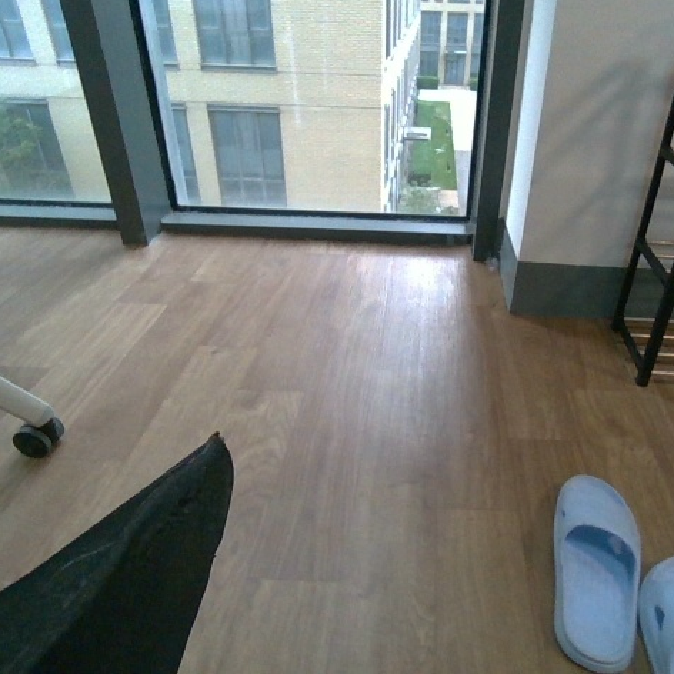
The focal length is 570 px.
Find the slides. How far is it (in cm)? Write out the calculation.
Position in the image: (597, 567)
Edges: (556, 574), (640, 574)
Apparent span = 640 − 556 = 84 px
Actual span ≈ 8.9 cm
Depth = focal length × actual span / apparent span = 570 × 8.9 / 84 = 60.4 cm
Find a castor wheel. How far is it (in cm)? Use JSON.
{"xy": [34, 439], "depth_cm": 77.6}
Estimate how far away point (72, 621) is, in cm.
6.1
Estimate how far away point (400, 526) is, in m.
0.696
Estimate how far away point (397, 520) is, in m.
0.702
